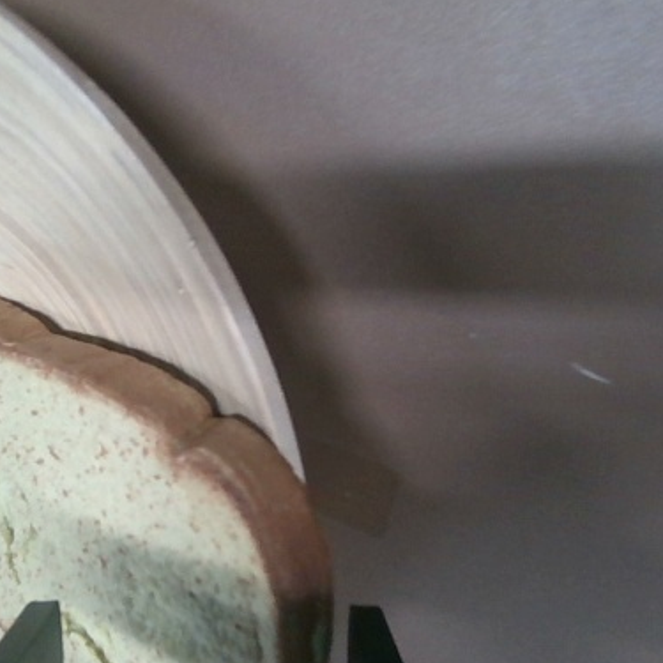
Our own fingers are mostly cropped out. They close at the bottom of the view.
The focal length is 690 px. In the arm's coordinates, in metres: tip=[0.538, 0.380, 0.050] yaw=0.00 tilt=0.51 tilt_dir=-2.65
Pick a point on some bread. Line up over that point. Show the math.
Bread: at (137, 508)
Going straight down, the gripper lands at: (208, 637)
Error right in the image ≈ -0.018 m
Error up in the image ≈ 0.031 m
Image right, in the arm's axes = (cos(yaw), sin(yaw)) = (cos(0.00), sin(0.00)) = (1.000, 0.000)
Image up, in the arm's axes = (-sin(yaw), cos(yaw)) = (0.000, 1.000)
Move = error right × image right + error up × image up = -0.018 × (1.000, 0.000) + 0.031 × (0.000, 1.000) = (-0.018, 0.031) m
Goal = tip + move = (0.538, 0.380) + (-0.018, 0.031) = (0.520, 0.411) m
Length of the move = √((-0.018)² + 0.031²) = 0.036 m
Lined up before the move (within 0.02 m)? 0.036 ≥ 0.02, so no
